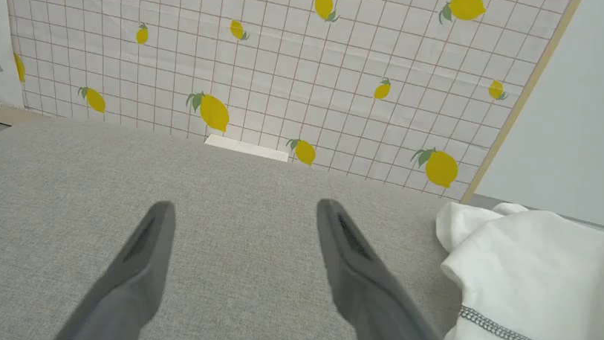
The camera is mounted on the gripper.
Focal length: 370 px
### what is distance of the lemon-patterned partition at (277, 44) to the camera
Somewhere near 871 mm.

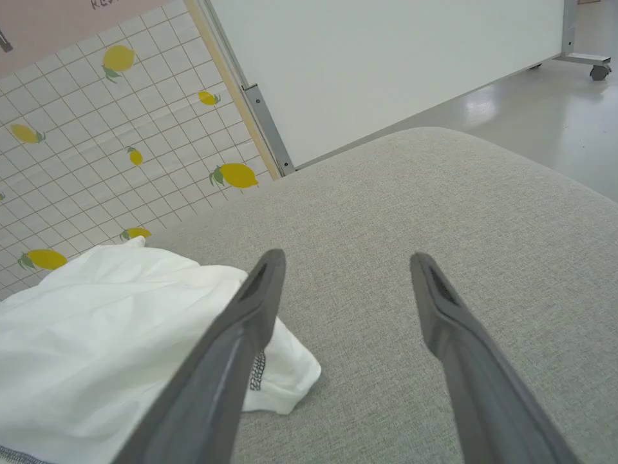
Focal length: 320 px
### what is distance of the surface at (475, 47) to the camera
Somewhere near 1045 mm.

